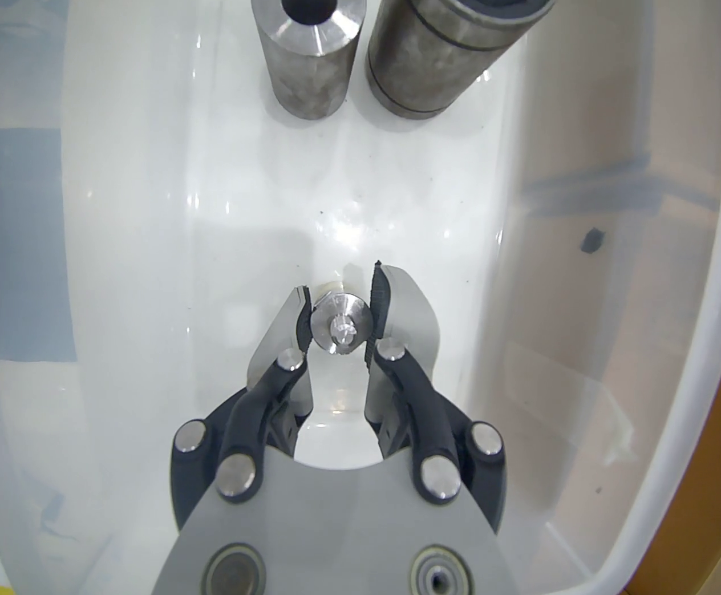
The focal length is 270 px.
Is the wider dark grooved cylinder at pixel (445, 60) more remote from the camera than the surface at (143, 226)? No.
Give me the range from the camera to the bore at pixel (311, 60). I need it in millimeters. 88mm.
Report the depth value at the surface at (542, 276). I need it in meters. 0.13m.
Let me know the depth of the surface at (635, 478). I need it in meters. 0.09m.
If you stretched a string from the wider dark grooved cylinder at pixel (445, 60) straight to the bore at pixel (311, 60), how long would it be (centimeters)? 5cm.
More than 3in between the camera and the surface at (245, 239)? Yes.
